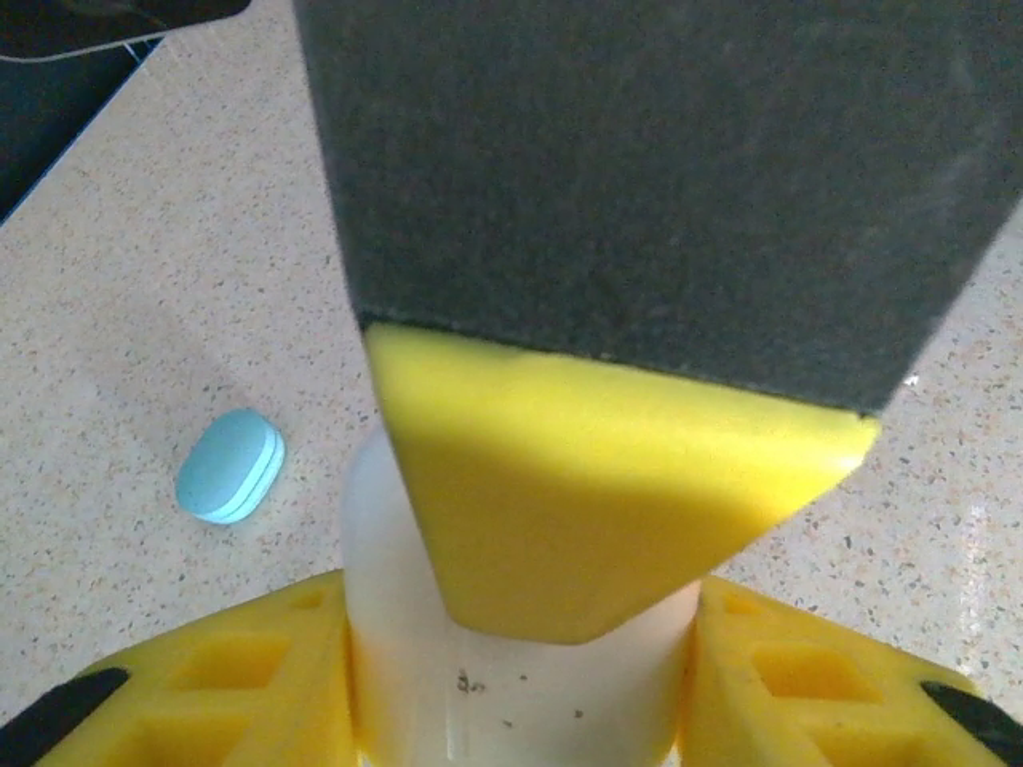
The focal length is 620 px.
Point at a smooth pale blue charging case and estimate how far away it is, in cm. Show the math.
Position in the image: (229, 472)
Endpoints: (197, 517), (265, 420)
Size in pixels = √((265 - 197)² + (517 - 420)²) = 118 px
True size ≈ 5.6 cm
Distance = focal length × true size / size in pixels = 620 × 5.6 / 118 = 29.4 cm
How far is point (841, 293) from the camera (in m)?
0.037
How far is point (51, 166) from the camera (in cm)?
51.3
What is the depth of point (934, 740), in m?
0.052
